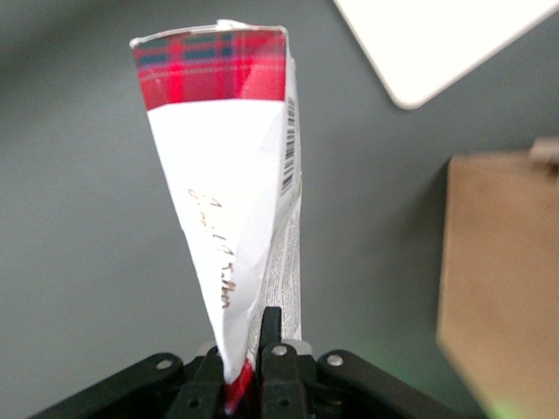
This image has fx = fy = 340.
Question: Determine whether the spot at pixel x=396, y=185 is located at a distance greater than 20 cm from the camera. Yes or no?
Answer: yes

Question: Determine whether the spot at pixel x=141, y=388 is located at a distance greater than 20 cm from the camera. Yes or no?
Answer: no

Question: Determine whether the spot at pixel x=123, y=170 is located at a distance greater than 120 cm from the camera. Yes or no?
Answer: no

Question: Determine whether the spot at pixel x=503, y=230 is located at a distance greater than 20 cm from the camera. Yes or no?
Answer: yes

